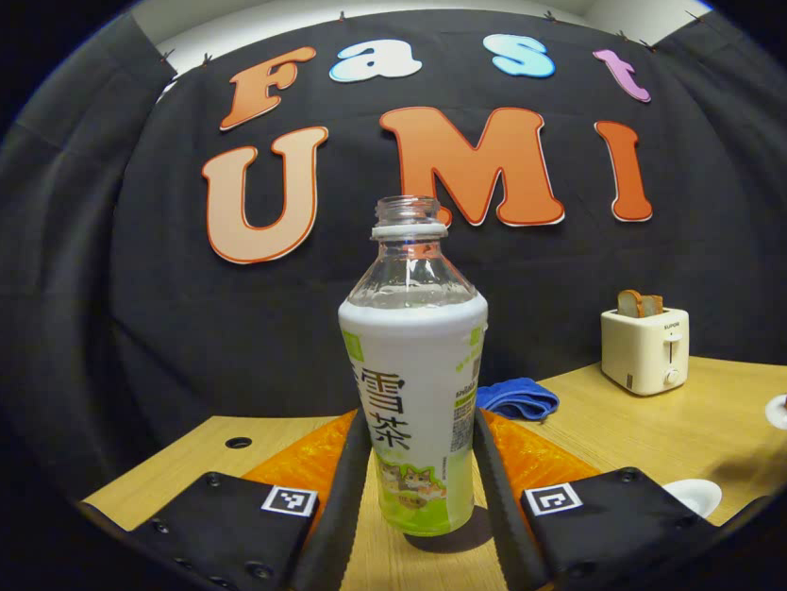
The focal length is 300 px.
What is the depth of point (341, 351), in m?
0.545
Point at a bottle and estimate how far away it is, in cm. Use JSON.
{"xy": [411, 312], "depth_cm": 8.7}
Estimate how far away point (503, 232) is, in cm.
54.7
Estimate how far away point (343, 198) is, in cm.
51.5
